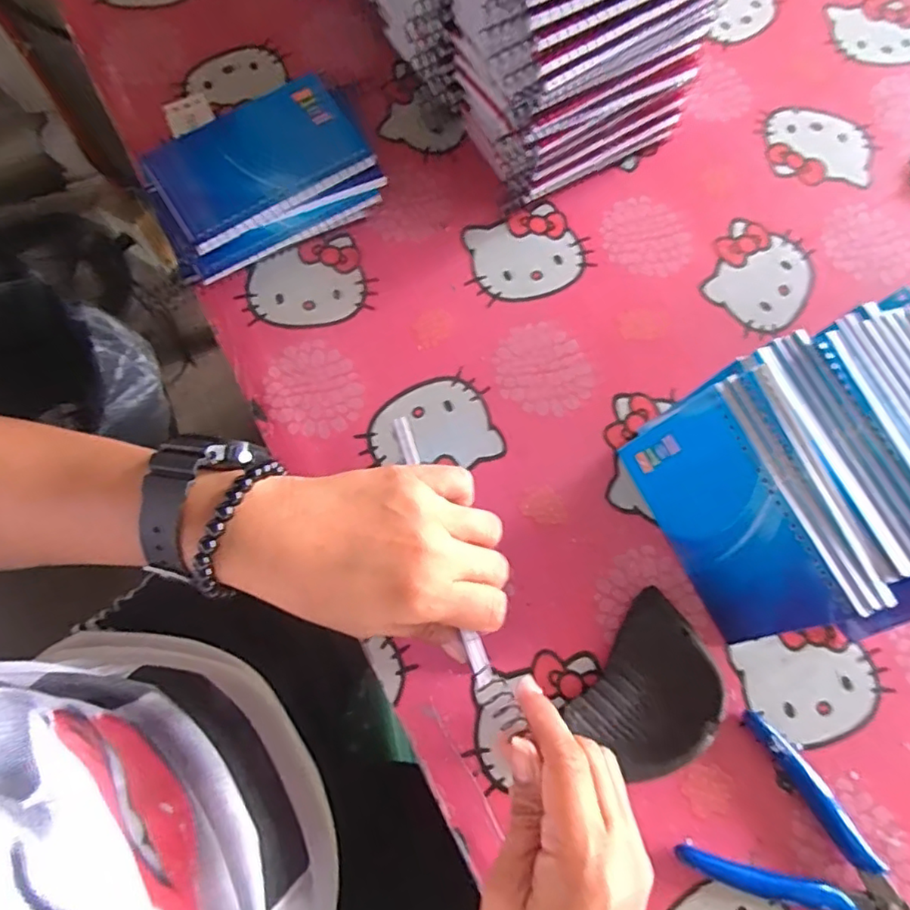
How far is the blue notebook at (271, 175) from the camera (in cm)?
39.2
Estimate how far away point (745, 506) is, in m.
0.33
